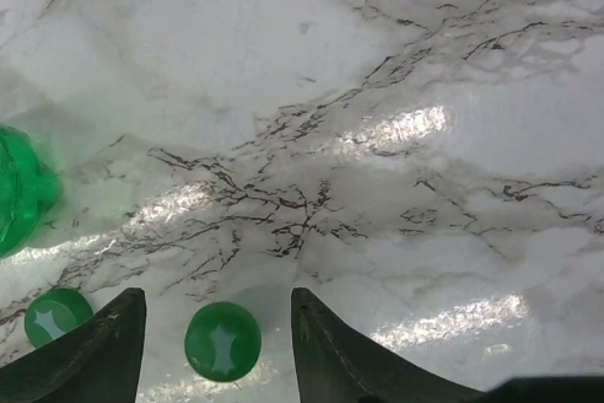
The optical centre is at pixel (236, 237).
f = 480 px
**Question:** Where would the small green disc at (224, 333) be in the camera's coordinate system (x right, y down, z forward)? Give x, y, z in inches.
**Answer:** [-0.2, 1.4, 7.2]

